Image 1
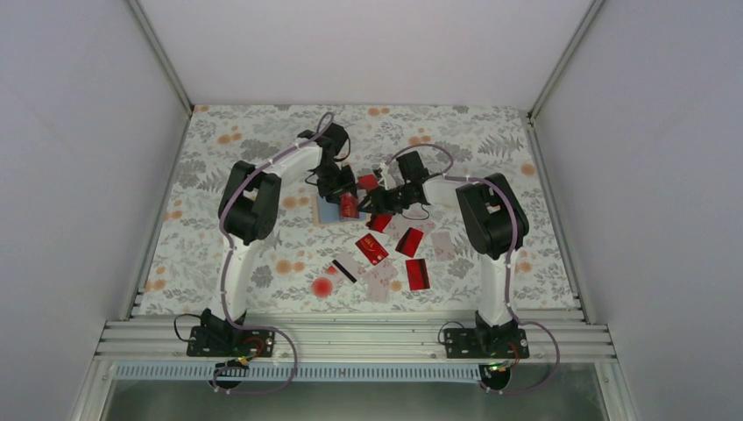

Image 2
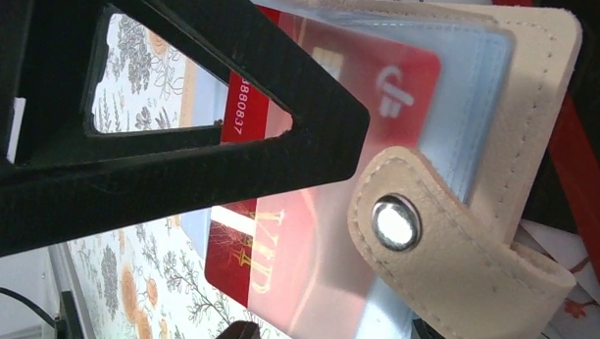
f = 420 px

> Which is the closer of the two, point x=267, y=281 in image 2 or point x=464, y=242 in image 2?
Point x=464, y=242 in image 2
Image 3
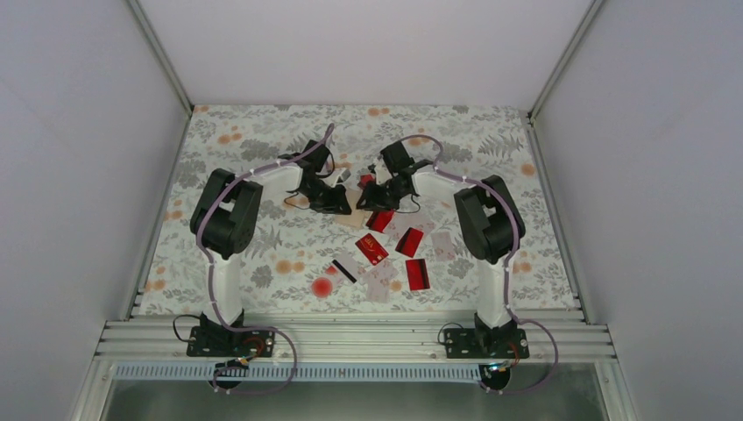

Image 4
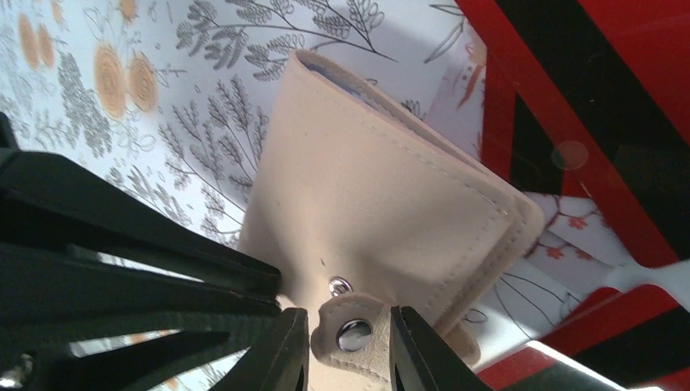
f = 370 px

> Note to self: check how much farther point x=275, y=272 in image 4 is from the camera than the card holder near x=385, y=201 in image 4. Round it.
3 centimetres
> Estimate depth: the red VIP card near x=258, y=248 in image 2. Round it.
12 centimetres
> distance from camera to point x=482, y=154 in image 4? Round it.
9 centimetres
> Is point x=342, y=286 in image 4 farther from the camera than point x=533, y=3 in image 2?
Yes
